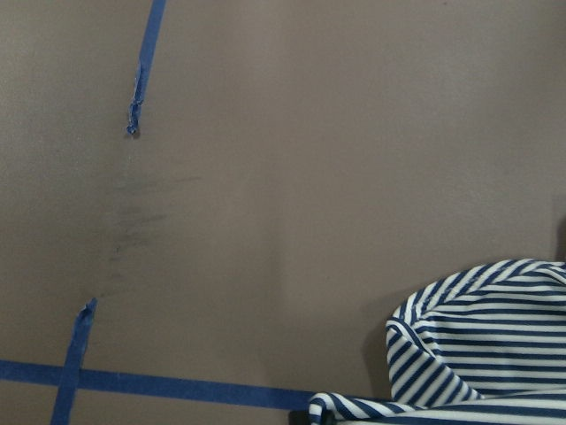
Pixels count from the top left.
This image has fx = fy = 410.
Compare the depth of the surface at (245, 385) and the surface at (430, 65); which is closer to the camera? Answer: the surface at (245, 385)
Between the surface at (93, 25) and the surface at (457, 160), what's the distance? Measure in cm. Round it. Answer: 27 cm
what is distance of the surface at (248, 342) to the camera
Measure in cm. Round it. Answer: 23 cm
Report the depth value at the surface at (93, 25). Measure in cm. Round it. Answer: 30 cm
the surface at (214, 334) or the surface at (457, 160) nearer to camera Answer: the surface at (214, 334)
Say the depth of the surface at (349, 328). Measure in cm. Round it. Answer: 23 cm
